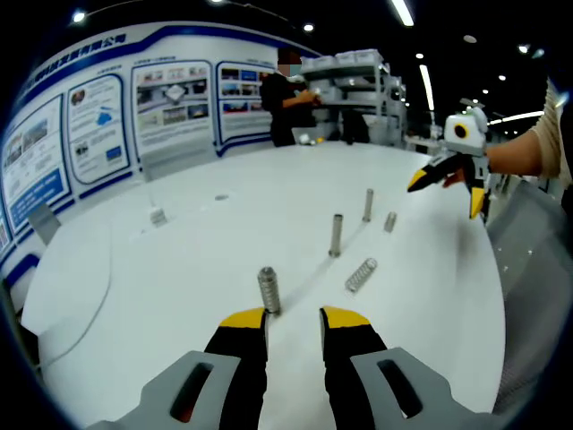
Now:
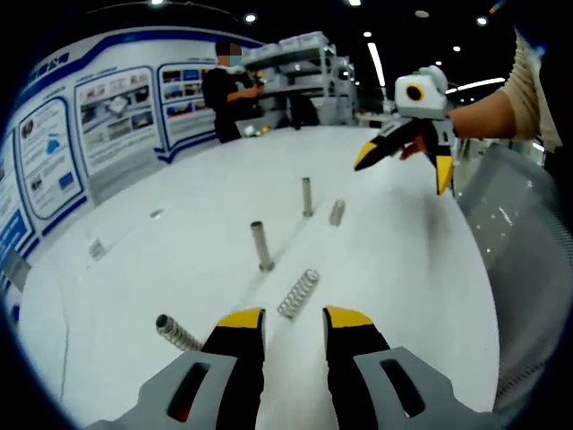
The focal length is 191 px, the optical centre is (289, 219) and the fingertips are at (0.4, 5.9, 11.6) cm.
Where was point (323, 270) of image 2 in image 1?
[379, 262]
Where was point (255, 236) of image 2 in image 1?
[335, 225]
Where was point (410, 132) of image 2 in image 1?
[453, 164]
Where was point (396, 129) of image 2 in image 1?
[442, 160]
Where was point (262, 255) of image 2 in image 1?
[335, 243]
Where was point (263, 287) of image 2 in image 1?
[330, 269]
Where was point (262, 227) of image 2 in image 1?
[341, 220]
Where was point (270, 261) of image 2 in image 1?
[339, 249]
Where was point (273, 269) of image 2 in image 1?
[339, 256]
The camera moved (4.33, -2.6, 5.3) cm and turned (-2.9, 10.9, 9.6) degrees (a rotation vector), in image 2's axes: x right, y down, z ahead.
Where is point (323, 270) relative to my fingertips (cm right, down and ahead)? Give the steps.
In image 1: (379, 262)
Lens distortion: small
Without the rotation = (379, 262) rotated by (2.9, -10.9, -9.6) degrees = (342, 238)
Shift in y = 238 - 270 = -32 px
Pixels from centre = 238 - 219 = 19 px
Depth = (focal length * move down - pixels from centre * move ahead) / shift = (191 * (-2.6) - 19 * 5.3) / (-32) = (-496.6 - 100.7) / (-32) = -597.3 / (-32) = 18.7 cm
Right of the camera ≈ 3.5 cm
Down from the camera ≈ 5.2 cm
Offset = (right, down, depth) - fingertips = (3.5, 5.2, 18.7) - (0.4, 5.9, 11.6) = (3.1, -0.7, 7.1) cm
Is that point where the fingertips would close? no
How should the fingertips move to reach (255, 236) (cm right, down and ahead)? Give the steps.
In image 1: (335, 225)
Lens distortion: small
Without the rotation = (335, 225) rotated by (2.9, -10.9, -9.6) degrees = (298, 211)
Shift in x = 298 - 255 = 43 px
Pixels from centre = 298 - 289 = 9 px
Depth = (focal length * move right - pixels from centre * move ahead) / shift = (191 * 4.33 - 9 * 5.3) / 43 = (827.03 - 47.7) / 43 = 779.33 / 43 = 18.1 cm
Right of the camera = (x - centre x) * depth / focal length = (255 - 289) * 18.1 / 191 = -3.2 cm
Down from the camera = (y - centre y) * depth / focal length = (236 - 219) * 18.1 / 191 = 1.6 cm
Offset = (right, down, depth) - fingertips = (-3.2, 1.6, 18.1) - (0.4, 5.9, 11.6) = (-3.6, -4.3, 6.5) cm
Is that point where the fingertips would close? no
